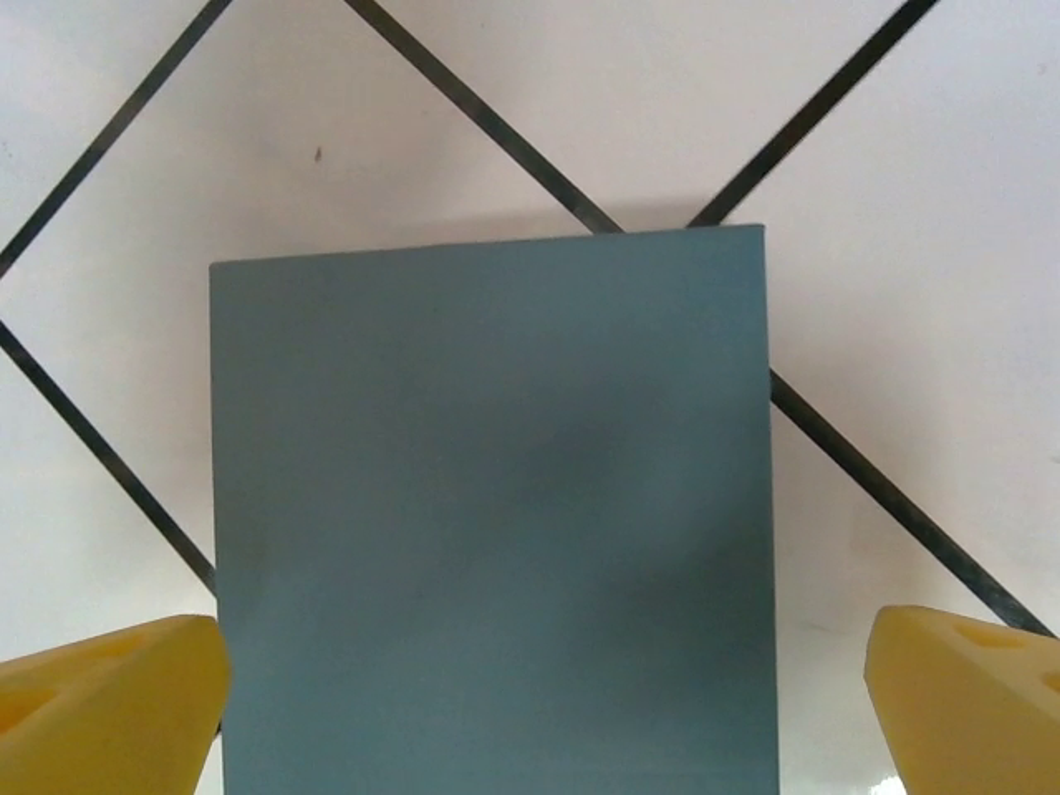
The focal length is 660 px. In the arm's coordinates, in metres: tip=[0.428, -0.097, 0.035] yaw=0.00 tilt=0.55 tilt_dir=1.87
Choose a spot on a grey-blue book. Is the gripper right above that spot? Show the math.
Grey-blue book: pixel (497, 497)
Going straight down, the gripper lands at: (544, 645)
Gap right in the image ≈ -0.005 m
Gap up in the image ≈ 0.022 m
Image right, in the arm's axes = (cos(yaw), sin(yaw)) = (cos(0.00), sin(0.00)) = (1.000, 0.000)
Image up, in the arm's axes = (-sin(yaw), cos(yaw)) = (0.000, 1.000)
Move = gap right × image right + gap up × image up = -0.005 × (1.000, 0.000) + 0.022 × (0.000, 1.000) = (-0.005, 0.022) m
New position = tip + move = (0.428, -0.097) + (-0.005, 0.022) = (0.423, -0.075) m
Distance to move = √((-0.005)² + 0.022²) = 0.023 m
Lined up (within 0.02 m)? 0.023 ≥ 0.02, so no
